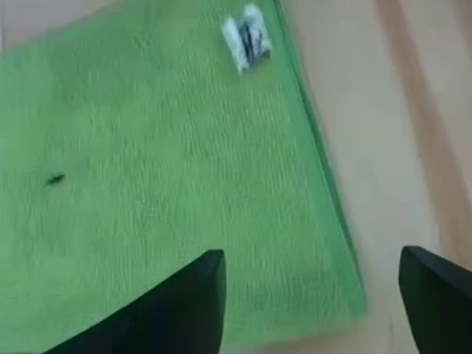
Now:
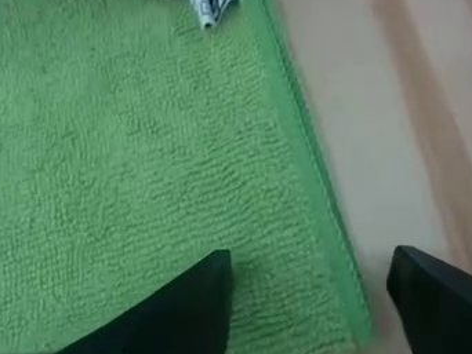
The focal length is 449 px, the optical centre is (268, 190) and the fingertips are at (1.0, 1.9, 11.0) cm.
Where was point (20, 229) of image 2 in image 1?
[106, 228]
